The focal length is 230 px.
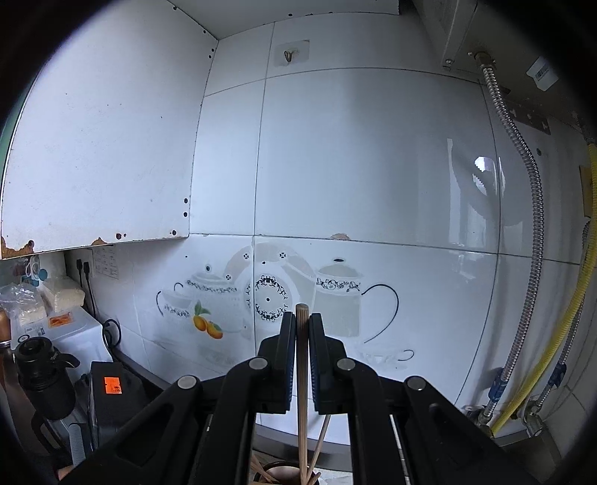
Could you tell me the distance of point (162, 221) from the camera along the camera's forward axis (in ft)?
0.940

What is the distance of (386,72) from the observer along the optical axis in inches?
9.01

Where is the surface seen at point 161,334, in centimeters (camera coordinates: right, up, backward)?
(-29.6, -16.3, -40.4)

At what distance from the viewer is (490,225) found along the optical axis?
21.5cm

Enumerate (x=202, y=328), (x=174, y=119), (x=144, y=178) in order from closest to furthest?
(x=144, y=178)
(x=174, y=119)
(x=202, y=328)

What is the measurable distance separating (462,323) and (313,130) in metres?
0.322

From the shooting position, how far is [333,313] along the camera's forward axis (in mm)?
289

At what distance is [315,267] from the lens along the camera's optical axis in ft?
0.952

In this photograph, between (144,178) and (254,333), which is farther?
(254,333)

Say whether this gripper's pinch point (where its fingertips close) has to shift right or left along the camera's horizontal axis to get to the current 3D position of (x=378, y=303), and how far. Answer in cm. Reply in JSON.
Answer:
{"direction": "right", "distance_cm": 9.7}

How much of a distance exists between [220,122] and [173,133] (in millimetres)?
80

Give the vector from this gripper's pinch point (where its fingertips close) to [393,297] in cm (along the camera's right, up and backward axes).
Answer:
(11.4, -1.2, -13.5)

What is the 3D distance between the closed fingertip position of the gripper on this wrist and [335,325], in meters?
0.175

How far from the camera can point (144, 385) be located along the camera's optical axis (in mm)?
406

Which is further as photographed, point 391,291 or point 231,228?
point 231,228

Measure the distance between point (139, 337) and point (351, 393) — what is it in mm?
579

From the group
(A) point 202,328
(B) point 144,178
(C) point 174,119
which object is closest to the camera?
(B) point 144,178

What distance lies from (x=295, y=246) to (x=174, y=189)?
0.206 m

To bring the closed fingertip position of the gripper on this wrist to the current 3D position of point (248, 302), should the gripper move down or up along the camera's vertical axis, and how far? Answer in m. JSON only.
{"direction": "down", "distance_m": 0.028}

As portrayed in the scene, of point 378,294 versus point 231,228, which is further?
point 231,228

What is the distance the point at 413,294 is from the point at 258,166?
0.265 m

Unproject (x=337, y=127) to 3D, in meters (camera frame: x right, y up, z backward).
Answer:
(0.048, 0.169, -0.261)

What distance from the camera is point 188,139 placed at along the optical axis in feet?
1.009

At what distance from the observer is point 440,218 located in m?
0.237

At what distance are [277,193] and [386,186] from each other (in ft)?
0.459

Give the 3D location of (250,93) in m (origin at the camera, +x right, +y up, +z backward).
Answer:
(-0.078, 0.261, -0.290)

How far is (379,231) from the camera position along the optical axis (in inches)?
10.30
